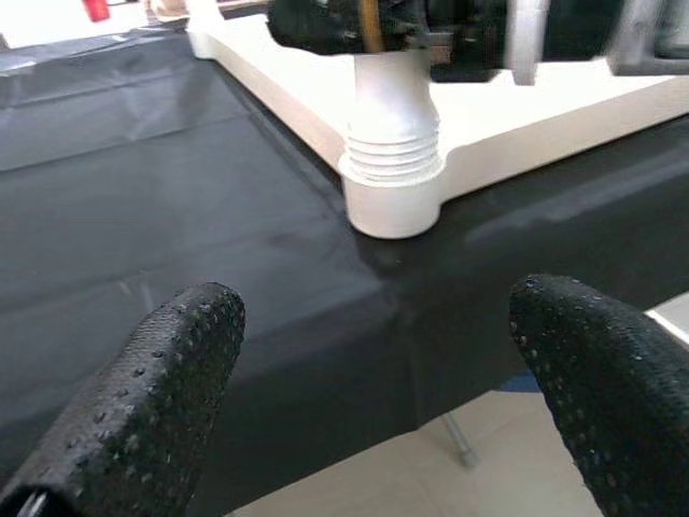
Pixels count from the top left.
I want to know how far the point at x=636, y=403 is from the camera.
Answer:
approx. 6.2 cm
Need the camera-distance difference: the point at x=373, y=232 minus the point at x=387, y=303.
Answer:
approx. 2.8 cm
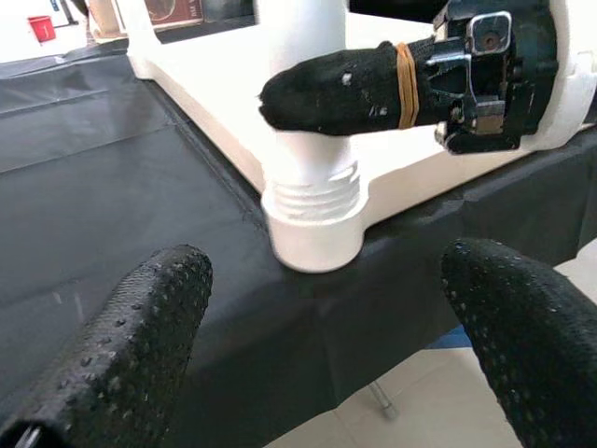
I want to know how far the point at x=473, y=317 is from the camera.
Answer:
approx. 8.5 cm
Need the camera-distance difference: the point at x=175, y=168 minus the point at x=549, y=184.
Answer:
approx. 6.1 cm
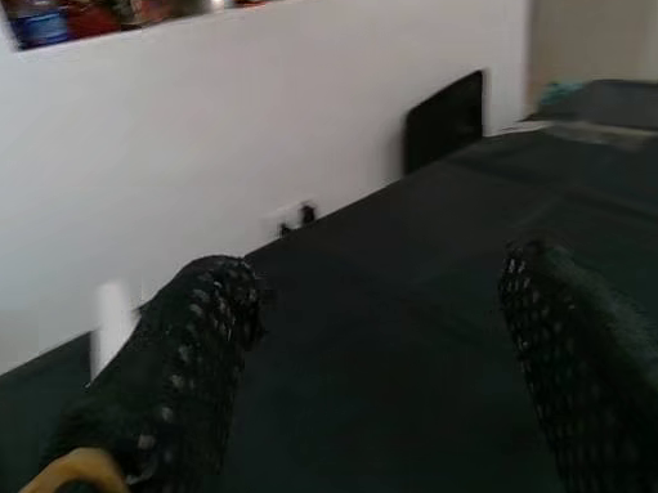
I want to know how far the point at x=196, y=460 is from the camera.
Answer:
approx. 6.4 cm
